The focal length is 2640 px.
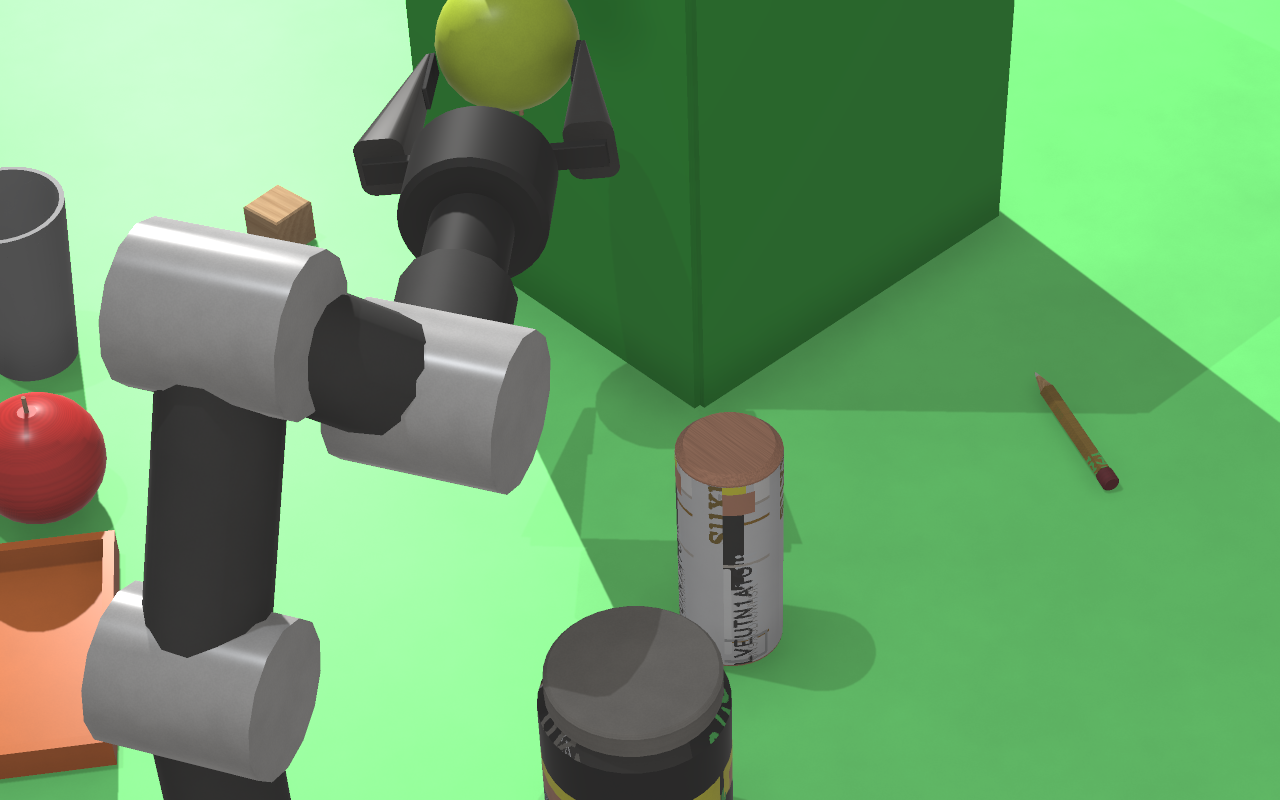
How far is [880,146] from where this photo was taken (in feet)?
4.912

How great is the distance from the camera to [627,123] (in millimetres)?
1411

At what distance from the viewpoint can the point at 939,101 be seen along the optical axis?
59.73 inches

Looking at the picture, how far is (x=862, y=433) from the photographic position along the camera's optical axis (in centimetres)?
148.0

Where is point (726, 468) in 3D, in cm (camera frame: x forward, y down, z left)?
(126.5, 3.3, -4.1)

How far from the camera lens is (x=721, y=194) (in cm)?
141.3

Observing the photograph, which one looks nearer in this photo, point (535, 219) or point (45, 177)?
point (535, 219)

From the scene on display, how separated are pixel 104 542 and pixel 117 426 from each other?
0.114 meters

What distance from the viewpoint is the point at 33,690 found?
134.9 cm

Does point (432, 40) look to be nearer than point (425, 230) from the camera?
No

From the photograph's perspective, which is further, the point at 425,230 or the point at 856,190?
the point at 856,190

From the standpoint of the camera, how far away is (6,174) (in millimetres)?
1509

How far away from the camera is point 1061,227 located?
1.614 meters

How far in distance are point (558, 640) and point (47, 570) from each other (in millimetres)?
364

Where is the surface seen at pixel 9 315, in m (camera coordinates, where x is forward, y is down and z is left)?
(1.496, -0.048, 0.357)

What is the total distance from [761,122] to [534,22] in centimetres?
15.4

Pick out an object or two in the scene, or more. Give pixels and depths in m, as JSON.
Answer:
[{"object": "pencil", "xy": [1077, 435], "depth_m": 1.459}, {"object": "jar", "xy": [635, 710], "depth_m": 1.150}]

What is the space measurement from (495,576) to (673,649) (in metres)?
0.246
